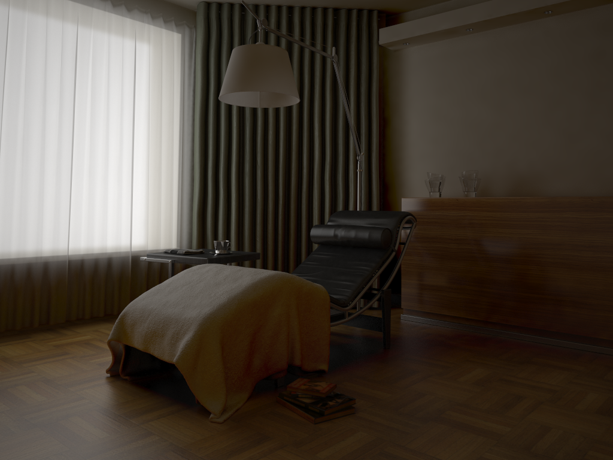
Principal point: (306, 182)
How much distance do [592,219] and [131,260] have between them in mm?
3109

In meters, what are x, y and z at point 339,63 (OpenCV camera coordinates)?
(0.28, -0.98, 4.39)

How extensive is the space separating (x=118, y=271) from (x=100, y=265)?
0.14 m

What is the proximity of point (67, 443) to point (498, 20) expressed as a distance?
3596mm

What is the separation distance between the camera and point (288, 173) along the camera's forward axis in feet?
14.4

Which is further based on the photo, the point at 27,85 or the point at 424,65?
the point at 424,65

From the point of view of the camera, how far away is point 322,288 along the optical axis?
268 centimetres

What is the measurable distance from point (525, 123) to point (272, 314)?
245 centimetres

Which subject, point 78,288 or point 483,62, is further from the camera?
point 483,62

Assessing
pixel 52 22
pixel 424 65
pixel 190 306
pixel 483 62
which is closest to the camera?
pixel 190 306

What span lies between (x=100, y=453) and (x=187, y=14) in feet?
11.6

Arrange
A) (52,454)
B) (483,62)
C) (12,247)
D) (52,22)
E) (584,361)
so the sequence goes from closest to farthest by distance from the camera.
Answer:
(52,454) → (584,361) → (12,247) → (52,22) → (483,62)

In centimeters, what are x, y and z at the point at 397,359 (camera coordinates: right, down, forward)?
(50, 96, 287)

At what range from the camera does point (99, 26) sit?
376 centimetres

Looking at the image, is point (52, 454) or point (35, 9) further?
point (35, 9)

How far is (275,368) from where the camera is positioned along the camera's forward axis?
7.74 ft

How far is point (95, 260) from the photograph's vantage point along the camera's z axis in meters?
3.71

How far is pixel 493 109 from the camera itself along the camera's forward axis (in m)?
3.94

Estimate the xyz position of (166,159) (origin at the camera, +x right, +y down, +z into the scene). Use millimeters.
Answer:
(-1101, -184, 4165)

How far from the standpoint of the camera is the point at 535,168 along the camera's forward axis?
3726 mm

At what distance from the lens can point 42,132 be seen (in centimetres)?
342

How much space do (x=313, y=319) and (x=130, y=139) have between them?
2120mm

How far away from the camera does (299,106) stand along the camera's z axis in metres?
4.36
